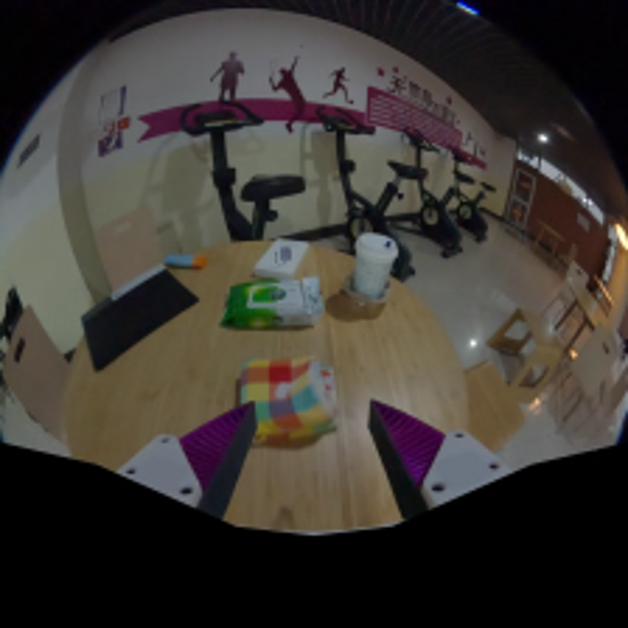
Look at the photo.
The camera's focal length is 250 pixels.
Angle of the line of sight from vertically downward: 48°
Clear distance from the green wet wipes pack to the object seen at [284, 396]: 11.6 cm
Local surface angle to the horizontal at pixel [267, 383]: 4°
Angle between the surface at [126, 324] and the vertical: 86°
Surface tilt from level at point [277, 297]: 4°
